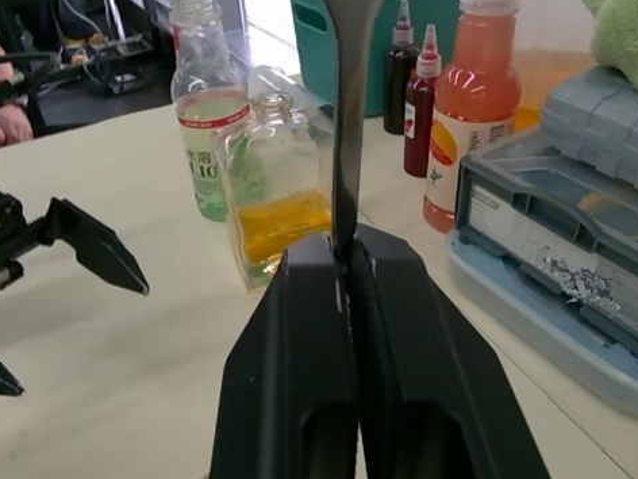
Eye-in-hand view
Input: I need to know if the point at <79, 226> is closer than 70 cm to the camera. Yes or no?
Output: yes
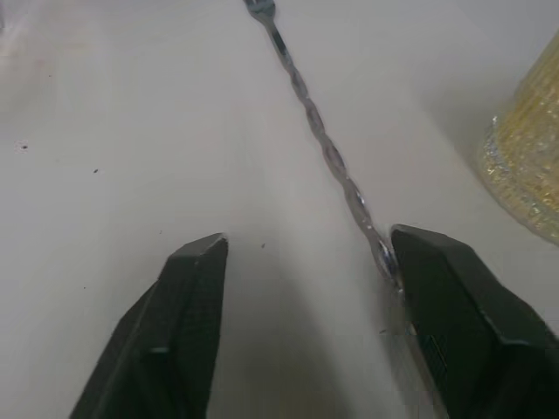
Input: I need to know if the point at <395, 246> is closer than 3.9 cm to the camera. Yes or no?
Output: no
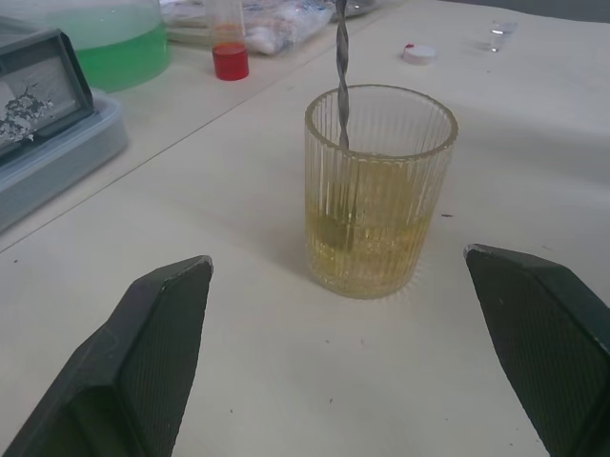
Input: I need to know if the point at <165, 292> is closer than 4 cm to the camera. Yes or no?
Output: no
